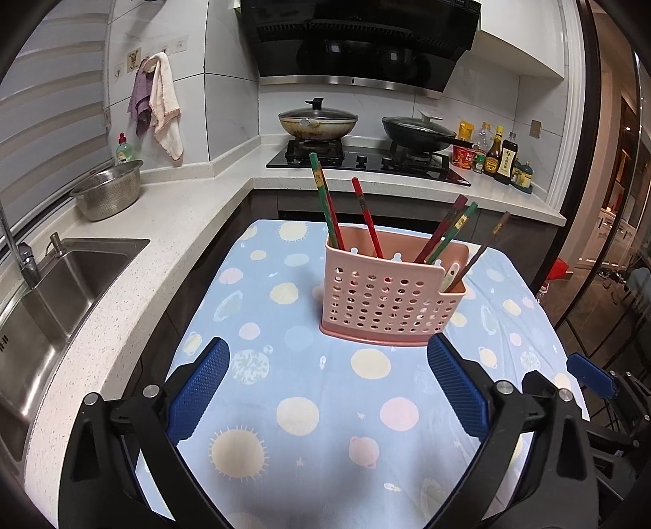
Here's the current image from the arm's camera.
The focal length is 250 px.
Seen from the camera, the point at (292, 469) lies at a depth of 19.6 centimeters.
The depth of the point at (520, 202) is 75.2 centimeters.
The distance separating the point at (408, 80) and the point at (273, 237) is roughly 100.5 centimeters.
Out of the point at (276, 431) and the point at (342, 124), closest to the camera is the point at (276, 431).
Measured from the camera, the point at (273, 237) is 53.7 centimeters away.
